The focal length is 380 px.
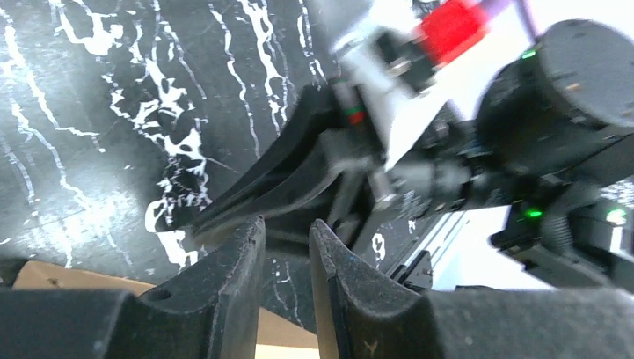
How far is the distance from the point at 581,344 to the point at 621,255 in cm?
22.6

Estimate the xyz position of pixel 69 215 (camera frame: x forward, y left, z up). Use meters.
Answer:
(0.199, 0.136, -0.020)

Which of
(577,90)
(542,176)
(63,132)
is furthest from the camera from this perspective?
(542,176)

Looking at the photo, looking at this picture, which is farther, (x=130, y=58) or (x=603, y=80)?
(x=130, y=58)

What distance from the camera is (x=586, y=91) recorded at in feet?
0.522

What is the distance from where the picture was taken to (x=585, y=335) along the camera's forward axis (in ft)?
0.107

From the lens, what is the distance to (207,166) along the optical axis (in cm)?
27.0

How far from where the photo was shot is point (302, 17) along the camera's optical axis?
13.39 inches

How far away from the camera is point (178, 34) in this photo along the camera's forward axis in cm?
24.4

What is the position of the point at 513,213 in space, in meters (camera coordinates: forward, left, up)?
(0.241, -0.120, -0.021)

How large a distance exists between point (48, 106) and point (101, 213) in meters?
0.064

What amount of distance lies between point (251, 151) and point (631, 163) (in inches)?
9.08

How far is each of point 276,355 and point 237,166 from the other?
0.476ft

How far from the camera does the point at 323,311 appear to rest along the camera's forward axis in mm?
102

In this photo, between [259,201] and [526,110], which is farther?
[259,201]

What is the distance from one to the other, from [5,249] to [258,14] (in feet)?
0.765

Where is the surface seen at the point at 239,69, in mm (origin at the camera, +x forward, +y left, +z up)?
(288, 60, 84)

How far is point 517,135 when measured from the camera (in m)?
0.184

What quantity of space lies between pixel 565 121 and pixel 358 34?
96 mm

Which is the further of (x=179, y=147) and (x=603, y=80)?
(x=179, y=147)

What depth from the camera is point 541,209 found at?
22.1cm

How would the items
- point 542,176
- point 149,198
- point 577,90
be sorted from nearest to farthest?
point 577,90 < point 542,176 < point 149,198

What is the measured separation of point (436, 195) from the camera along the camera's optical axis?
0.215 metres
